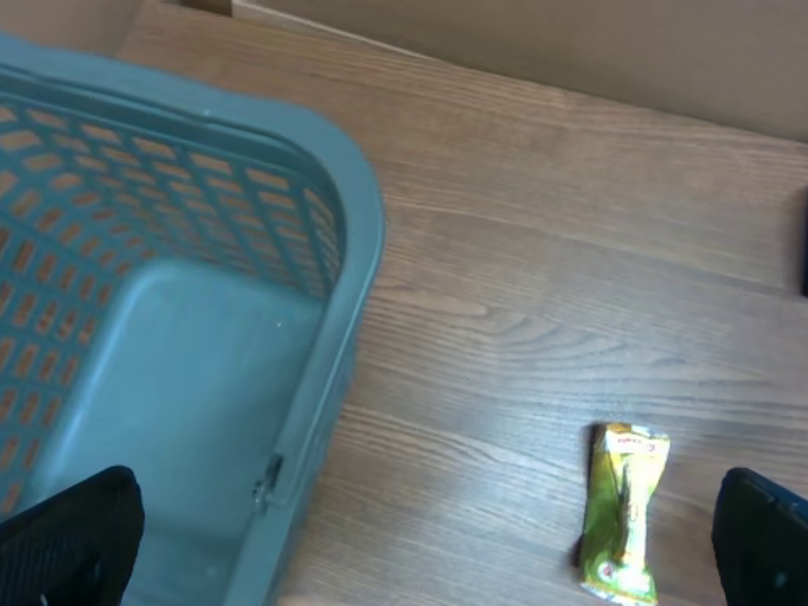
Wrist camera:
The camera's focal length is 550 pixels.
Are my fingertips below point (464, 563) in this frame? no
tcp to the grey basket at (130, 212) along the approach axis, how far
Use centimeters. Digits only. 34
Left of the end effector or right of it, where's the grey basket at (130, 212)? left
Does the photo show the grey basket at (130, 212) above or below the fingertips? above
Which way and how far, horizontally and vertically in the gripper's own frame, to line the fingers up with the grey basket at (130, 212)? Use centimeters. left: 22, down: 5
